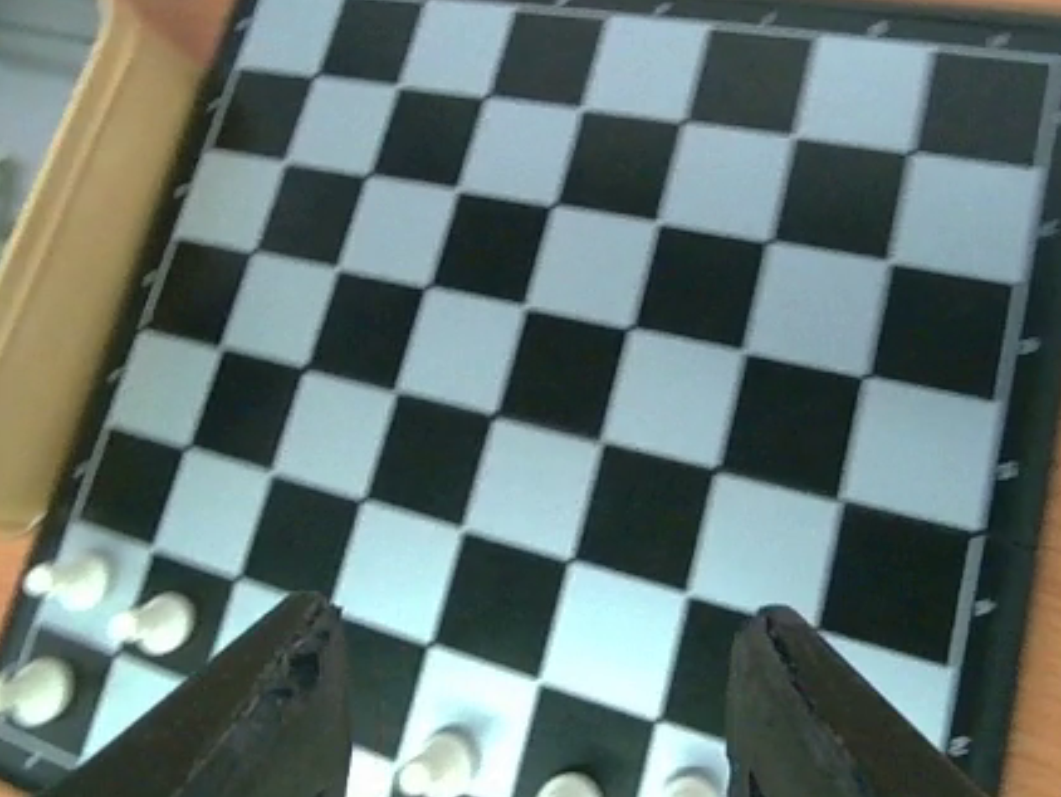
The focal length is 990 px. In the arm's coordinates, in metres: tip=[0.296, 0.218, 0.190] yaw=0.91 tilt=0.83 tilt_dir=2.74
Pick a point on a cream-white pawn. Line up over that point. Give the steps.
Cream-white pawn: pixel (438, 775)
Going straight down, the gripper lands at: (731, 629)
Error right in the picture ~ -0.073 m
Error up in the picture ~ -0.034 m
Picture right, in the arm's axes = (cos(yaw), sin(yaw)) = (cos(0.91), sin(0.91)) = (0.614, 0.790)
Picture up, in the arm's axes = (-sin(yaw), cos(yaw)) = (-0.790, 0.614)
Move = error right * picture right + error up * picture up = -0.073 * (0.614, 0.790) + (-0.034) * (-0.790, 0.614) = (-0.018, -0.079) m
Goal = tip + move = (0.296, 0.218) + (-0.018, -0.079) = (0.278, 0.139) m
Length of the move = sqrt((-0.018)**2 + (-0.079)**2) = 0.081 m
Lined up already (within 0.02 m)? 0.081 >= 0.02, so no
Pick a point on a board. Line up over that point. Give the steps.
Board: pixel (582, 320)
Going straight down, the gripper lands at: (731, 629)
Error right in the picture ~ -0.036 m
Error up in the picture ~ 0.084 m
Picture right, in the arm's axes = (cos(yaw), sin(yaw)) = (cos(0.91), sin(0.91)) = (0.614, 0.790)
Picture up, in the arm's axes = (-sin(yaw), cos(yaw)) = (-0.790, 0.614)
Move = error right * picture right + error up * picture up = -0.036 * (0.614, 0.790) + 0.084 * (-0.790, 0.614) = (-0.088, 0.023) m
Goal = tip + move = (0.296, 0.218) + (-0.088, 0.023) = (0.208, 0.241) m
Length of the move = sqrt((-0.088)**2 + 0.023**2) = 0.091 m
Lined up already (within 0.02 m)? 0.091 >= 0.02, so no
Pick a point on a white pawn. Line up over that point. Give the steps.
White pawn: pixel (36, 692)
Going straight down, the gripper lands at: (731, 629)
Error right in the picture ~ -0.198 m
Error up in the picture ~ -0.017 m
Picture right, in the arm's axes = (cos(yaw), sin(yaw)) = (cos(0.91), sin(0.91)) = (0.614, 0.790)
Picture up, in the arm's axes = (-sin(yaw), cos(yaw)) = (-0.790, 0.614)
Move = error right * picture right + error up * picture up = -0.198 * (0.614, 0.790) + (-0.017) * (-0.790, 0.614) = (-0.108, -0.167) m
Goal = tip + move = (0.296, 0.218) + (-0.108, -0.167) = (0.188, 0.051) m
Length of the move = sqrt((-0.108)**2 + (-0.167)**2) = 0.199 m
Lined up already (within 0.02 m)? 0.199 >= 0.02, so no
